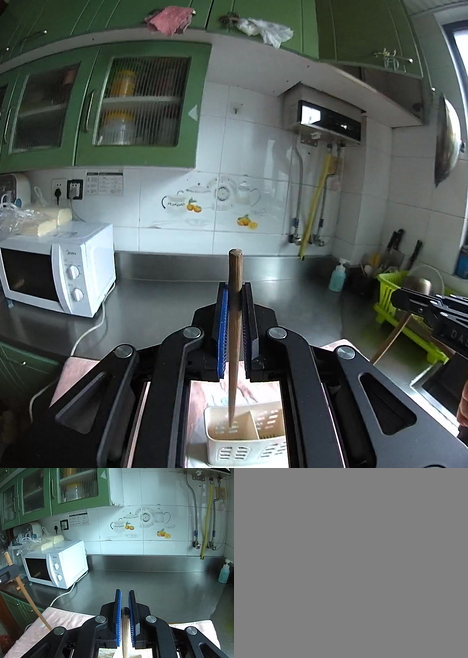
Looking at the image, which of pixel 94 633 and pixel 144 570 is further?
pixel 144 570

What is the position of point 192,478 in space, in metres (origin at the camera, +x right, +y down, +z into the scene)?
(0.511, -0.577, 0.658)

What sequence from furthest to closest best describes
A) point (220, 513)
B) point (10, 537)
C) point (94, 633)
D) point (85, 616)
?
point (10, 537) > point (220, 513) > point (85, 616) > point (94, 633)

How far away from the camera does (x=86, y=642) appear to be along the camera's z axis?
60 millimetres

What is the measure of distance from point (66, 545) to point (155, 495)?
69.9 cm

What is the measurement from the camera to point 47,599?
717 mm

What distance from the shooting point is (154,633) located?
0.068m

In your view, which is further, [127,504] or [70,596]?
[127,504]

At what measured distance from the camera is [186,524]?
2.643ft

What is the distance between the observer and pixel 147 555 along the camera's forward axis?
947mm

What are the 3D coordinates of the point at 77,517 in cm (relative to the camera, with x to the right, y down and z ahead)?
(-31.6, -35.9, 98.4)

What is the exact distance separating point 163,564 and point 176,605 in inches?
15.99

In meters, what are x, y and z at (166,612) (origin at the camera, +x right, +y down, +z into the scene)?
(0.227, 0.230, 0.555)

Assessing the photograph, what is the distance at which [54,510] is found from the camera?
665 mm

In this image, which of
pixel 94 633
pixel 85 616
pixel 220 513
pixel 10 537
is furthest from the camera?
pixel 10 537

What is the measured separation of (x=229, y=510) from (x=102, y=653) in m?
1.074

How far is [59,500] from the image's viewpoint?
2.117 feet

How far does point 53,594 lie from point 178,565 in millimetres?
889

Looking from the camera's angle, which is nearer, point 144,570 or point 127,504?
point 127,504

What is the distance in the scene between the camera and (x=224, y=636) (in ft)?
1.109

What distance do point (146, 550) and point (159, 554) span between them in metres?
0.103

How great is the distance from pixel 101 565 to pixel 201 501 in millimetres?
900

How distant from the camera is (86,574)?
39.70 inches
